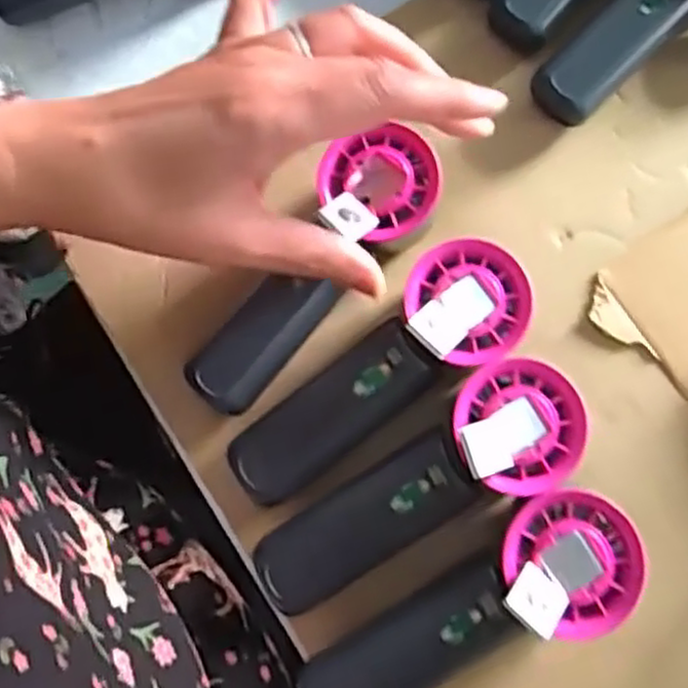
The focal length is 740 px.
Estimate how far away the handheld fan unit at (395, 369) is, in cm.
33.5
